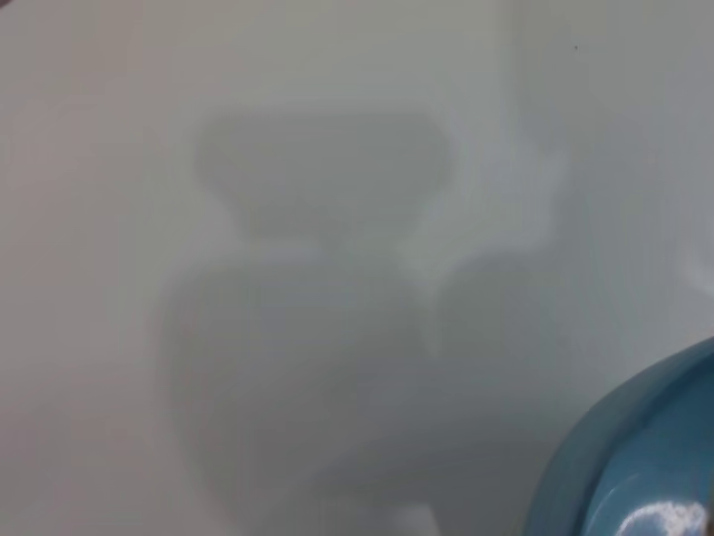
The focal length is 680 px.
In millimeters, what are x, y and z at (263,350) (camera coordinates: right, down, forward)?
(-33, 31, 264)

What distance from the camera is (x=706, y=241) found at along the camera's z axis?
0.879 feet

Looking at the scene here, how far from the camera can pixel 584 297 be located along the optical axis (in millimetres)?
265

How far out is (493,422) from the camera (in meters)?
0.255

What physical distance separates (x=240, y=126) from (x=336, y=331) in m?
0.096

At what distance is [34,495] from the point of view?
25.5 cm

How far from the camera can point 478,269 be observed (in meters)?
0.269

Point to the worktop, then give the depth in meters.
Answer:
(112,168), 0.284 meters

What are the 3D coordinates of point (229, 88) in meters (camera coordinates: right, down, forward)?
(-0.051, -0.078, 0.291)

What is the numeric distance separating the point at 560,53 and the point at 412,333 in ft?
0.443

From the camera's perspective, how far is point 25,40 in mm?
299

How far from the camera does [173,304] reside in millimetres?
270

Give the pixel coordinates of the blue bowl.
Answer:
[658, 458]

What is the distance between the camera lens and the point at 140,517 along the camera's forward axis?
0.252 m

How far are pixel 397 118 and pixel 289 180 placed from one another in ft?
0.171

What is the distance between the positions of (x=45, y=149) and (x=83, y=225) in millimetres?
38
